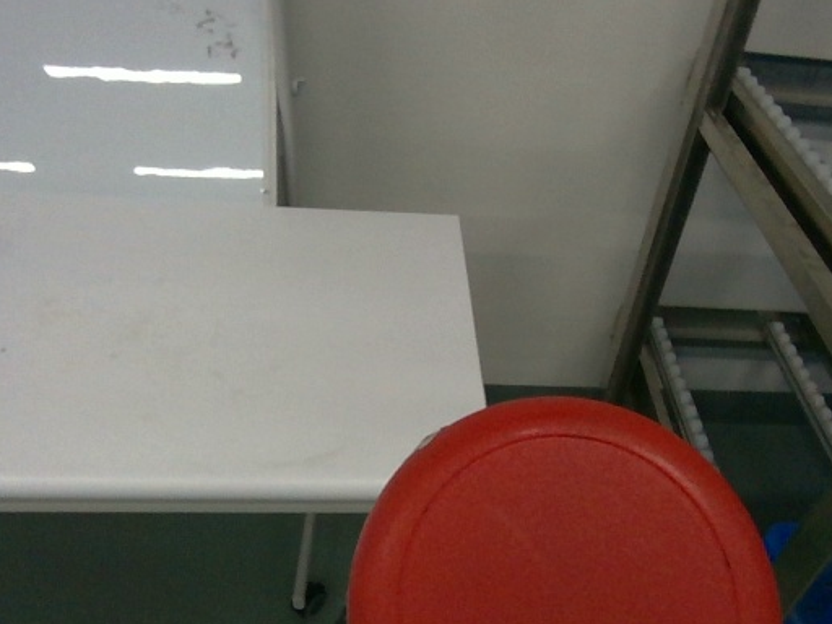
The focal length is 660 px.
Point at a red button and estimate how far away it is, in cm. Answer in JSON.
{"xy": [564, 572], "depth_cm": 6.5}
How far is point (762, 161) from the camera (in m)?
0.931
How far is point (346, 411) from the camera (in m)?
0.587
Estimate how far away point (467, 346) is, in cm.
67.7
